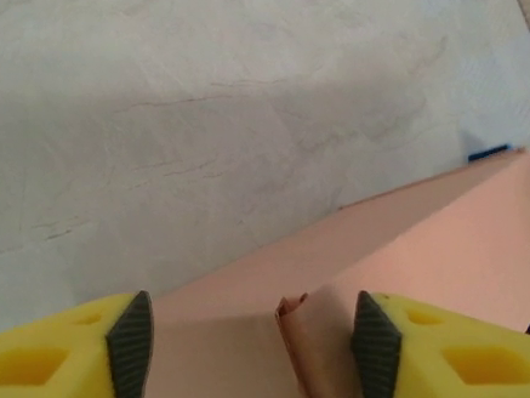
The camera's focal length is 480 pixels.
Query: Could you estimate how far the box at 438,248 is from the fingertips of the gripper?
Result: About 5.9 centimetres
